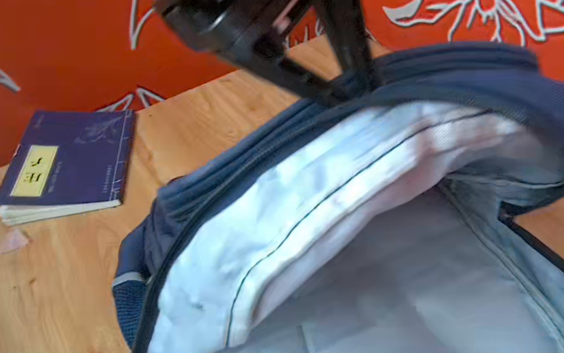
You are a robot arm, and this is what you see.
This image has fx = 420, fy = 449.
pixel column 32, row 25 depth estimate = 25 inches
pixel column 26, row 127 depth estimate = 25 inches
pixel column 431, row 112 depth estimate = 7 inches
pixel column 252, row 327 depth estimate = 8 inches
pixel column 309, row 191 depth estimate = 7 inches
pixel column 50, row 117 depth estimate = 26 inches
